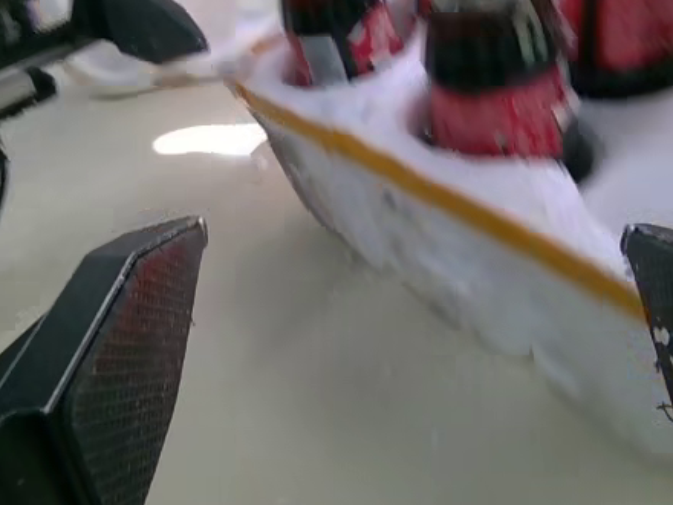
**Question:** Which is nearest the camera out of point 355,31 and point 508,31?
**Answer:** point 508,31

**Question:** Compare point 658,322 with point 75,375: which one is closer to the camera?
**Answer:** point 75,375

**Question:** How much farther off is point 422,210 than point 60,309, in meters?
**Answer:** 0.150

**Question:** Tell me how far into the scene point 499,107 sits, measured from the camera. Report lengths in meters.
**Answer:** 0.203

